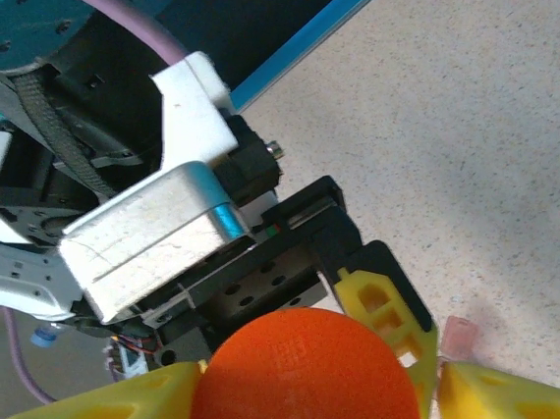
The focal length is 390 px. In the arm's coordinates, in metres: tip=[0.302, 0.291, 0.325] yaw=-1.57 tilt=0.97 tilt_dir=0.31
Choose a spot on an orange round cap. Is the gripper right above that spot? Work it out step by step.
Orange round cap: pixel (305, 391)
Where the gripper would land: (321, 381)
Gap right in the image ~ 0.003 m
Gap up in the image ~ -0.003 m
Image right, in the arm's axes = (cos(yaw), sin(yaw)) = (cos(-1.57), sin(-1.57)) = (0.001, -1.000)
Image up, in the arm's axes = (-sin(yaw), cos(yaw)) = (1.000, 0.001)
Move = gap right * image right + gap up * image up = 0.003 * (0.001, -1.000) + (-0.003) * (1.000, 0.001) = (-0.003, -0.003) m
New position = tip + move = (0.302, 0.291) + (-0.003, -0.003) = (0.299, 0.288) m
Length of the move = sqrt((-0.003)**2 + (-0.003)**2) = 0.004 m
Lined up (within 0.02 m)? 0.004 < 0.02, so yes
